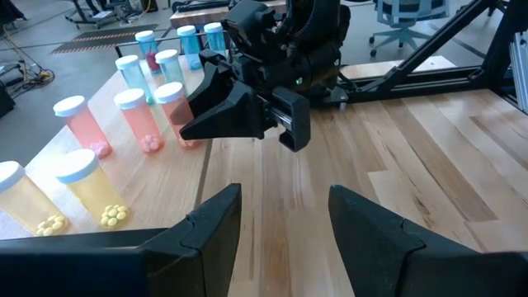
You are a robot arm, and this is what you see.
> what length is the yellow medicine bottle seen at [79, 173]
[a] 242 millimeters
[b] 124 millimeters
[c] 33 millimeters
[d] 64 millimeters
d
